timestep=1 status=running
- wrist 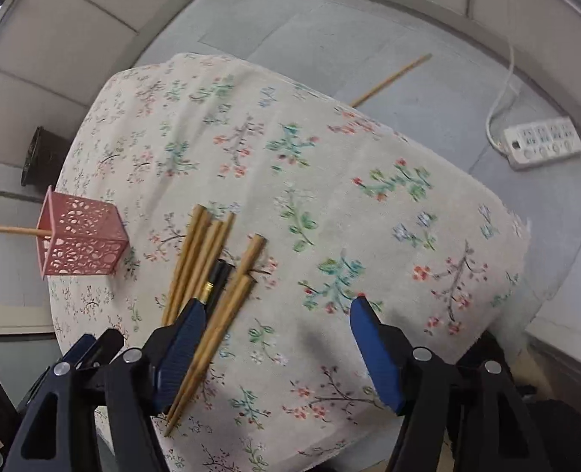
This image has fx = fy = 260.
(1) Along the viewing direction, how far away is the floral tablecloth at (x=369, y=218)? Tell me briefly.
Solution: Depth: 17 cm.
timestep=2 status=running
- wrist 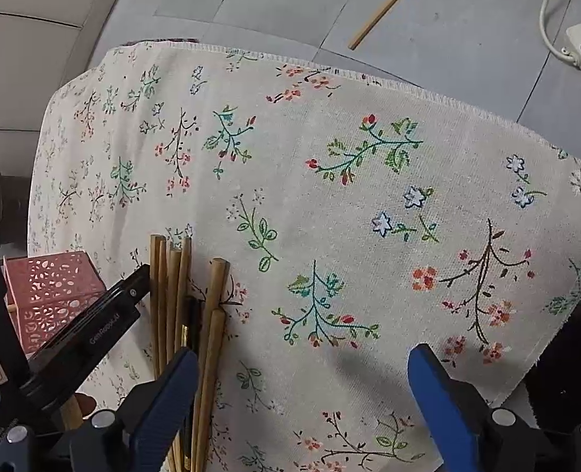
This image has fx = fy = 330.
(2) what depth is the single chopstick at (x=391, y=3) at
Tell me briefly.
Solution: The camera is 38 cm from the single chopstick at (x=391, y=3).
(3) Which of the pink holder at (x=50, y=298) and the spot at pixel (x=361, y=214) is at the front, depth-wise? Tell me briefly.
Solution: The spot at pixel (x=361, y=214), I think.
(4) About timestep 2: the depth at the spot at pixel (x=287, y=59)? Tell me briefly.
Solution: Close to 18 cm.
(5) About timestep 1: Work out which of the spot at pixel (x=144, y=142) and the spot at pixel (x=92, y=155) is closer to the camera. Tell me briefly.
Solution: The spot at pixel (x=144, y=142), I think.
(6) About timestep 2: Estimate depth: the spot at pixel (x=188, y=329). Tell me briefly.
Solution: I'd estimate 21 cm.
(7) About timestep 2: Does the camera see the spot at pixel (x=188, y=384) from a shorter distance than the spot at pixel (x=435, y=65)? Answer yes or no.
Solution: Yes
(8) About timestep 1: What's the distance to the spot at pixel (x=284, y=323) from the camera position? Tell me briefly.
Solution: 18 cm or so.
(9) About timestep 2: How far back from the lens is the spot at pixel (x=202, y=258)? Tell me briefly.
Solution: 21 cm.
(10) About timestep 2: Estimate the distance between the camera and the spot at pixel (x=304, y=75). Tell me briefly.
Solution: It's 17 cm away.
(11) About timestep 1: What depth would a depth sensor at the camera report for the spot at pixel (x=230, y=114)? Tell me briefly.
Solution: It's roughly 23 cm from the lens.
